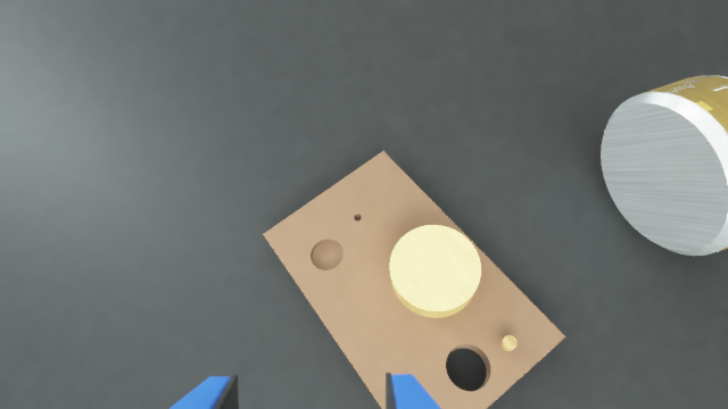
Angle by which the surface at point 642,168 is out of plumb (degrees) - 0°
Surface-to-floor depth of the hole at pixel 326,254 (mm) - 4 mm
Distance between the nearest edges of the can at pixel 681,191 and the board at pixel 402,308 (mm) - 72 mm
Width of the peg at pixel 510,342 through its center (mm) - 7 mm
